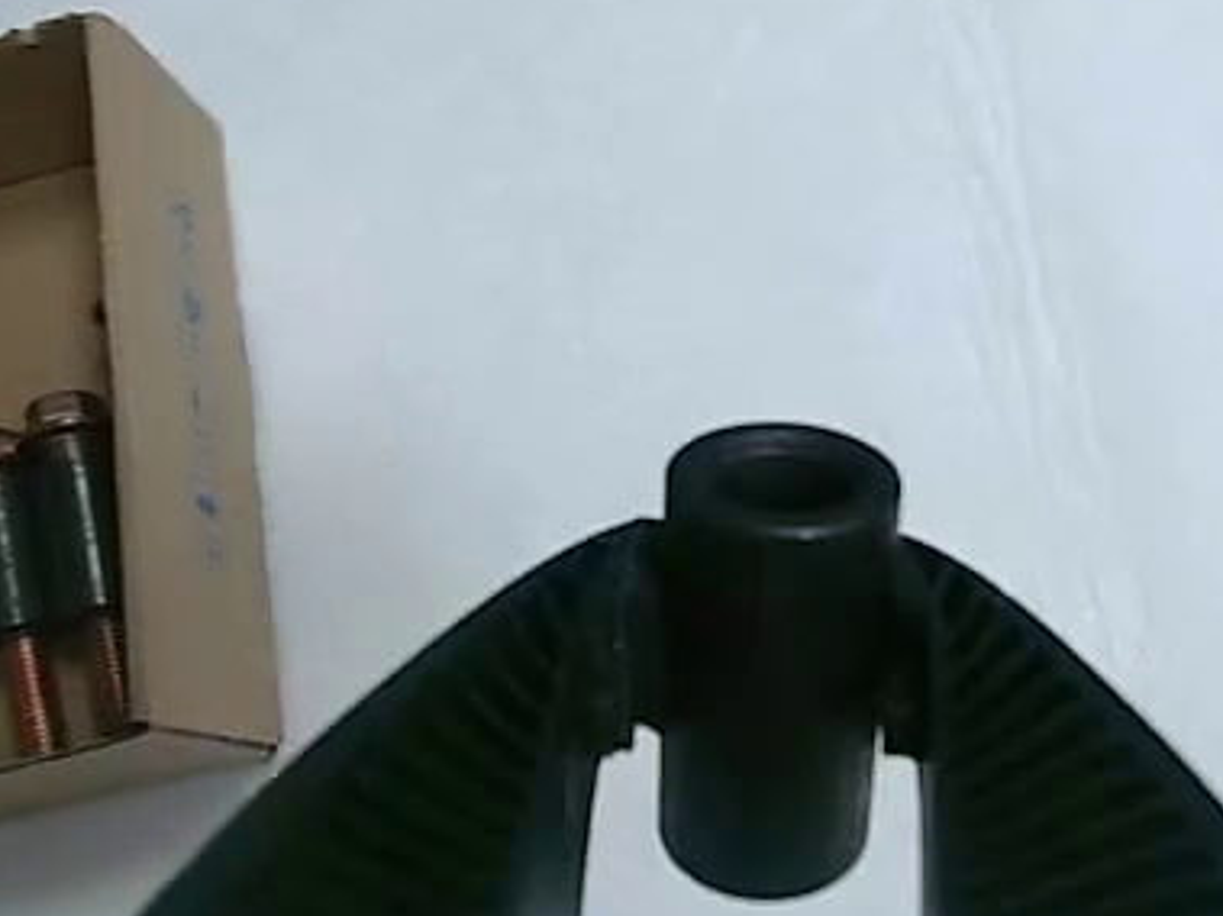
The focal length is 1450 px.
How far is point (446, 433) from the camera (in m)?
0.33
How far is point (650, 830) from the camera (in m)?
0.29
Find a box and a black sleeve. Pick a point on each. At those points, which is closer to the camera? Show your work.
Box: at (179, 398), depth ≈ 29.6 cm
Black sleeve: at (772, 675), depth ≈ 12.3 cm
Depths: 12.3 < 29.6
Answer: black sleeve
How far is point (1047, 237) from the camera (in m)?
0.33
